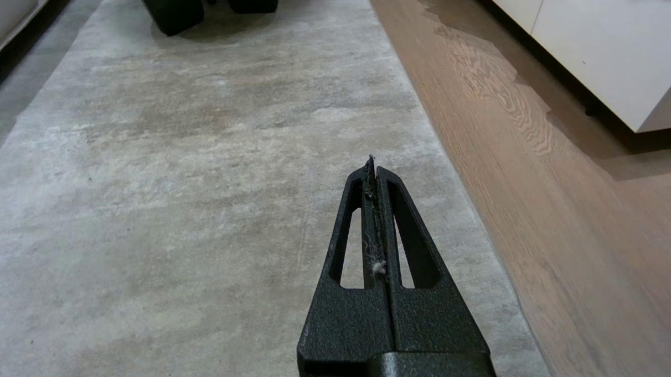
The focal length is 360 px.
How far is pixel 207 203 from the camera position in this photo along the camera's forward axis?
97.6 centimetres

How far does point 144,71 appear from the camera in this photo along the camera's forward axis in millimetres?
1450

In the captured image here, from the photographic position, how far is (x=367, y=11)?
1.735m

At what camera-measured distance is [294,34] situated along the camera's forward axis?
160.1 centimetres

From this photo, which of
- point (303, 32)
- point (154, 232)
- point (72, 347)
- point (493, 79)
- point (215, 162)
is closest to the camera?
point (72, 347)

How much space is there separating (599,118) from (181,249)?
1330mm

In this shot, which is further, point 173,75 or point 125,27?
point 125,27

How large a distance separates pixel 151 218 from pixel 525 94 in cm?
126.5

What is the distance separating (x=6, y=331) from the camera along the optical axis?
770 millimetres

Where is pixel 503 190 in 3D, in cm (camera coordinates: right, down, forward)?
(45.6, 0.8, 96.2)

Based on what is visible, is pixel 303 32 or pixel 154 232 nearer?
pixel 154 232

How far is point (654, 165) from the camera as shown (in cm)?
100.2

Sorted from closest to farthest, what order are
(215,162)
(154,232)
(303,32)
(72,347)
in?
(72,347), (154,232), (215,162), (303,32)

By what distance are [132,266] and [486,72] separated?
4.382 ft

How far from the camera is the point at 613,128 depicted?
1111 millimetres

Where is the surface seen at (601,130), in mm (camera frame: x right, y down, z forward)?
(842, -183, 1110)

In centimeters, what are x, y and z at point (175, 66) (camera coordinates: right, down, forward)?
(-65.0, -49.4, 146.1)

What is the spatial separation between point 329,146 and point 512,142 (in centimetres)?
56.6

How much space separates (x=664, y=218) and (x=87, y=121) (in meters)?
1.760

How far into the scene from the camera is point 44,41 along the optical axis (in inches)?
65.16

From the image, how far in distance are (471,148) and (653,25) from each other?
19.69 inches

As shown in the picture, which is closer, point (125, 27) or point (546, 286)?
point (546, 286)

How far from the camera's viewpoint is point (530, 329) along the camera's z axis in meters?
0.708
